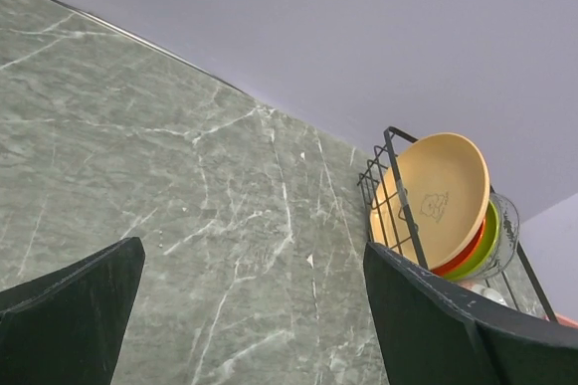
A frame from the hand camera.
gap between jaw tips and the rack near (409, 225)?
Approximately 384 millimeters.
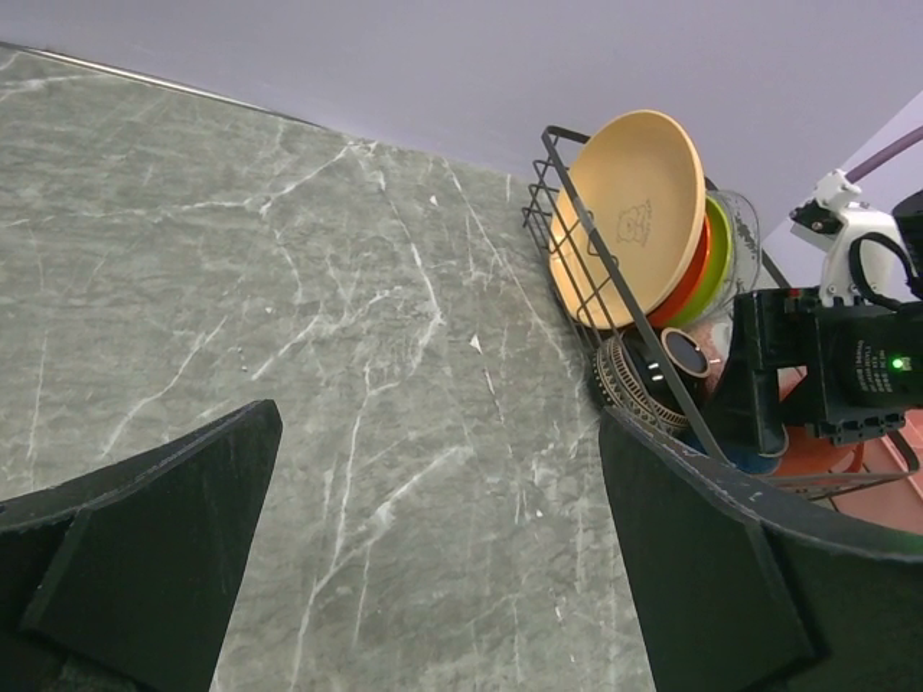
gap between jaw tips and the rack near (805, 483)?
Approximately 438 millimeters.
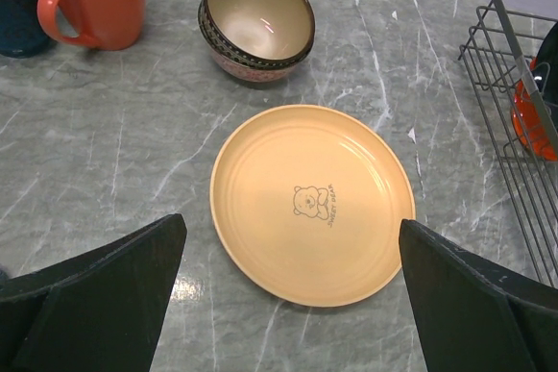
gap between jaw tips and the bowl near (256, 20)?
Approximately 322 millimeters.
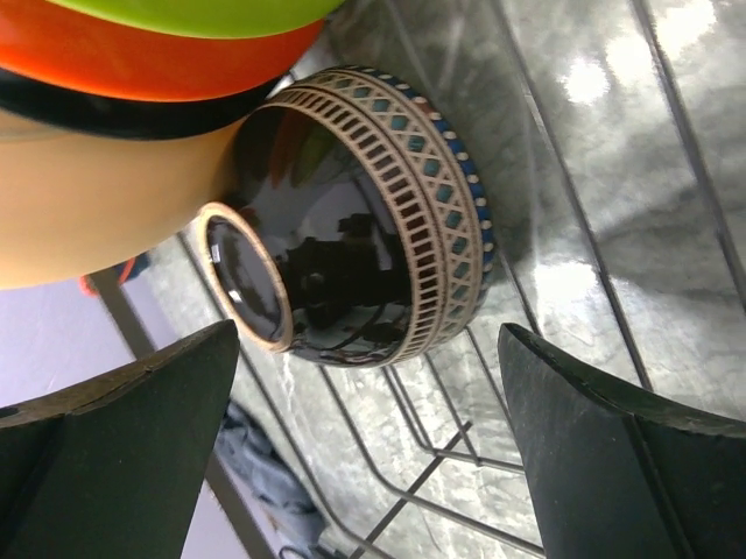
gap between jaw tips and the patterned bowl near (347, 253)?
Approximately 34 millimeters.
